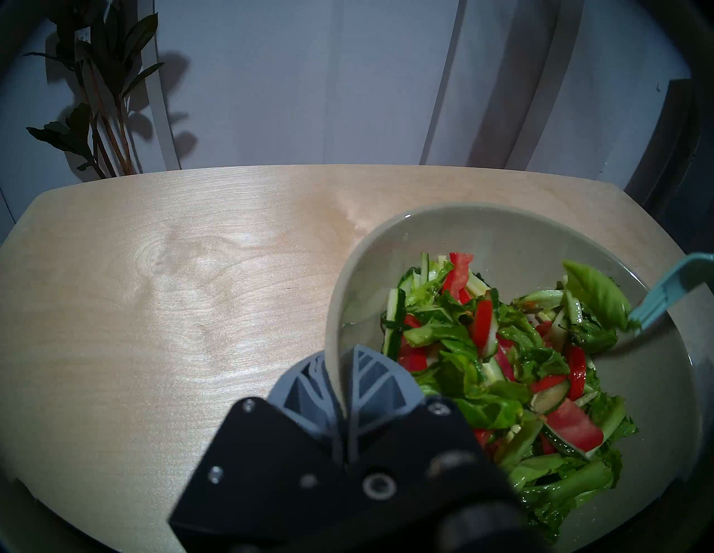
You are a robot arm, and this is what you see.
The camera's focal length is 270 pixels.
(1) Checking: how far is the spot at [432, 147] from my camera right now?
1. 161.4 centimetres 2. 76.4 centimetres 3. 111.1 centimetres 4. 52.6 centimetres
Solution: 1. 161.4 centimetres
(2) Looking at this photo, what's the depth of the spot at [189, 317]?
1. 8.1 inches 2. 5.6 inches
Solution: 1. 8.1 inches
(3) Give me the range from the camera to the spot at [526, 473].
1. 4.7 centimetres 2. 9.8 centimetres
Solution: 2. 9.8 centimetres
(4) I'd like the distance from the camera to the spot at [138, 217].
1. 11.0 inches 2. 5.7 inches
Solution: 1. 11.0 inches
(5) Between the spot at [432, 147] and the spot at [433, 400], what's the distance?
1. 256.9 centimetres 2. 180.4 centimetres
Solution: 2. 180.4 centimetres
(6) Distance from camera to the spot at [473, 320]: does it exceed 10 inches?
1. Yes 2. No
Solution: 2. No
